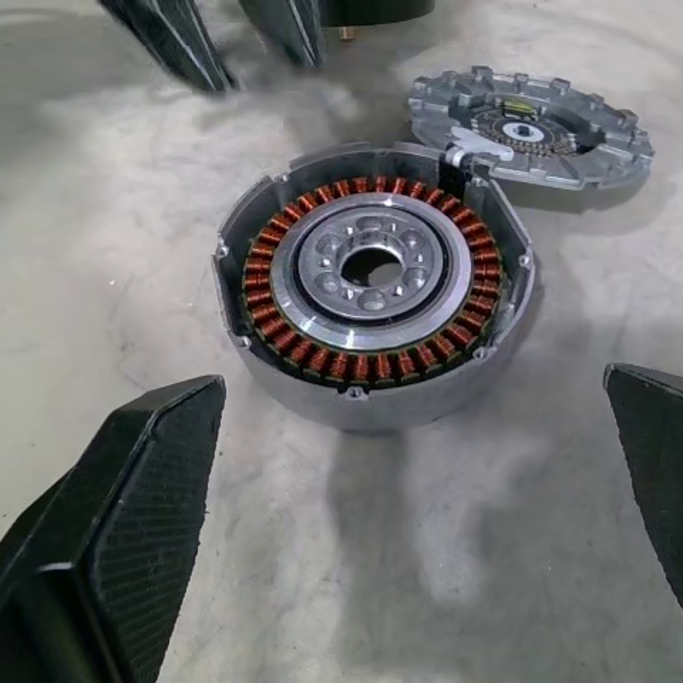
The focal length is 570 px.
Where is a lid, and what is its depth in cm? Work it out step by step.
Position in the image: (539, 131)
Edge pixels: (411, 110), (650, 147)
Apparent size = √((650 - 411)² + (147 - 110)²) = 242 px
Actual size ≈ 9.2 cm
Depth = focal length × actual size / apparent size = 570 × 9.2 / 242 = 21.7 cm
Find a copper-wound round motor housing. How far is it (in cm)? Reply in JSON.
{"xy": [376, 269], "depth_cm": 17.9}
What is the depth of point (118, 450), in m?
0.069
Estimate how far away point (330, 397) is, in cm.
14.6
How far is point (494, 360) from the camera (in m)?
0.156
